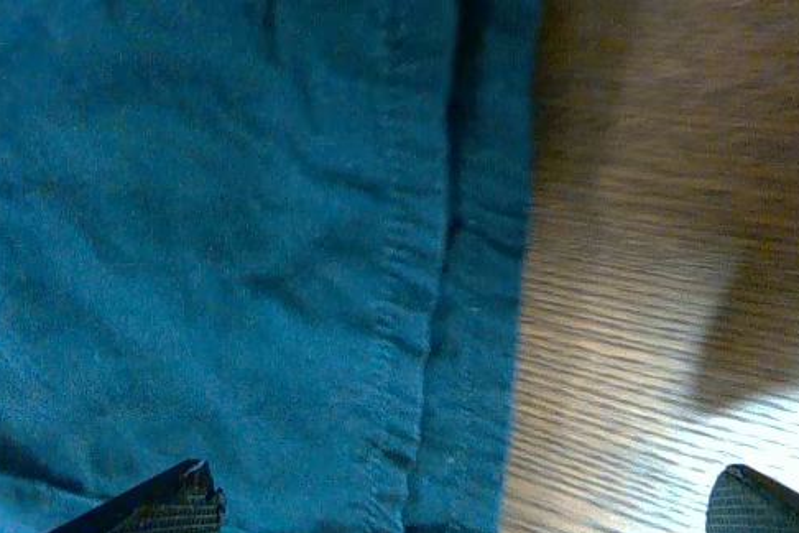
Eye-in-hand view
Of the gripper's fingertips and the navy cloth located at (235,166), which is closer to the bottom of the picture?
The gripper's fingertips are nearer the bottom of the picture than the navy cloth located at (235,166).
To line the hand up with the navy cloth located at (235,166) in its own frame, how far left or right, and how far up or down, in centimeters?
Shift 5.7 cm to the left and 4.5 cm up.
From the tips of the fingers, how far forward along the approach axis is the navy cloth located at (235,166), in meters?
0.061 m ahead.
